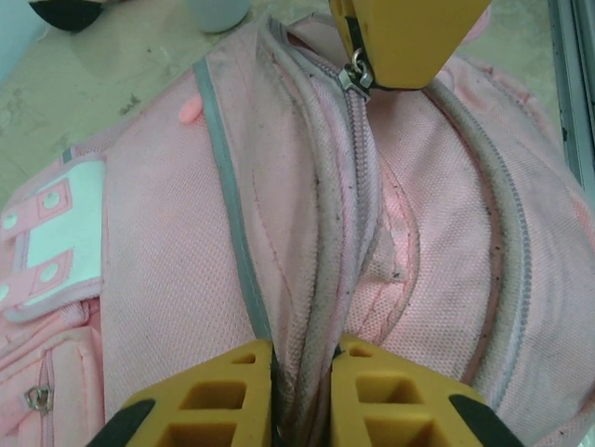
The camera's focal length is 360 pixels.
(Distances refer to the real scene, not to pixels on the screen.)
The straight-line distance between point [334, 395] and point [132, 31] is 58.8 cm.
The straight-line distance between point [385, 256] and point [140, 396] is 6.1 cm.
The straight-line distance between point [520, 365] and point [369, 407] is 4.6 cm.
